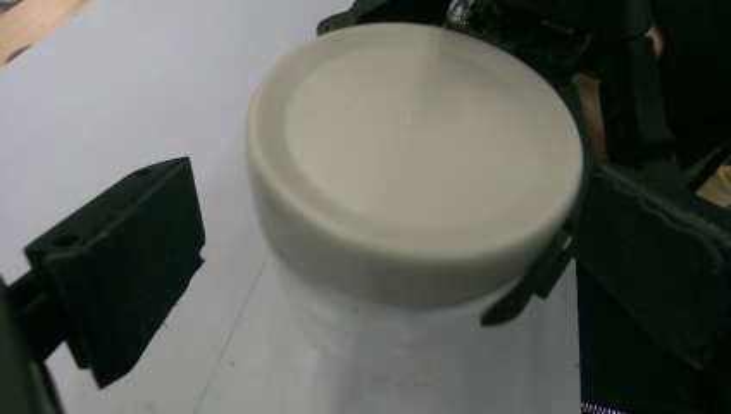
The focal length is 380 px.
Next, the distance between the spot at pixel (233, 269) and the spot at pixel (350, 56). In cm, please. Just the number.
17.0
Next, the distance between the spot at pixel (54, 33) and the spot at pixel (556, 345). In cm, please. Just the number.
50.5
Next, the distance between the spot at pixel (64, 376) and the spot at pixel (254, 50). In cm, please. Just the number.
29.6
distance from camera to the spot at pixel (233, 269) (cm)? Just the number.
24.1
